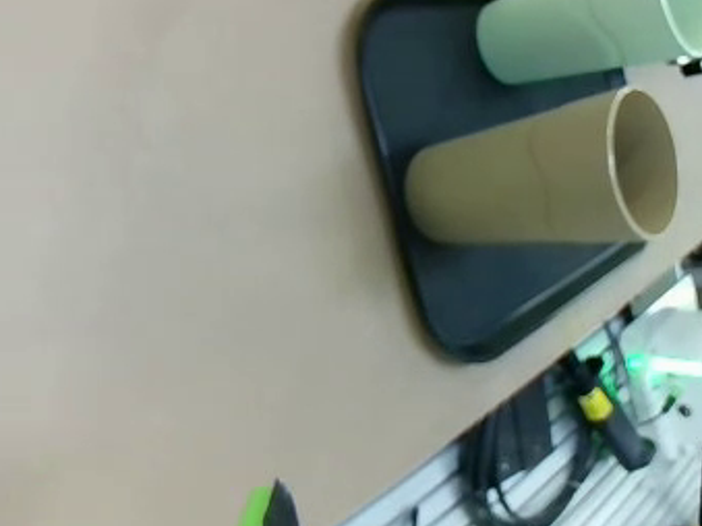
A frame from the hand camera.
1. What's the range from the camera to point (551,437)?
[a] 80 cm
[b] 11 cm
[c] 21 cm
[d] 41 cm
a
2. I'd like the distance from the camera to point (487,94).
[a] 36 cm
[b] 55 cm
b
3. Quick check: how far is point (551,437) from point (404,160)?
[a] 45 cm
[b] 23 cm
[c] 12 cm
a
